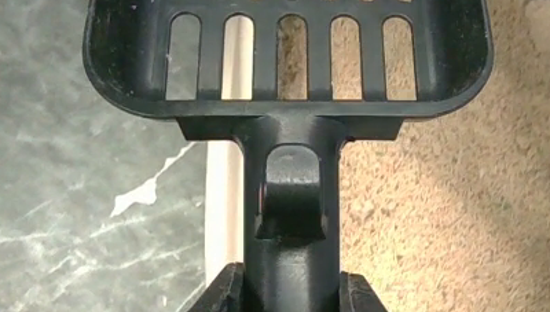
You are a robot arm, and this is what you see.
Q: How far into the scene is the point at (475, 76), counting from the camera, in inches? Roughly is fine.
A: It's 6 in away.
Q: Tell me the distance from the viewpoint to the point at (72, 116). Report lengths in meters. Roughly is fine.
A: Somewhere near 0.44 m.
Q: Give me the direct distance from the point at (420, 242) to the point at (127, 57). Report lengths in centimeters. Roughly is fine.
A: Approximately 30 cm.
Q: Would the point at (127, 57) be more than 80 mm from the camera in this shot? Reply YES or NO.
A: YES.
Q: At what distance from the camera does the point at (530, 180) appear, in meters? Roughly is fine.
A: Estimated at 0.42 m.
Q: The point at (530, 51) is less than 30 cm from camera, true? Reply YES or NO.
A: NO.
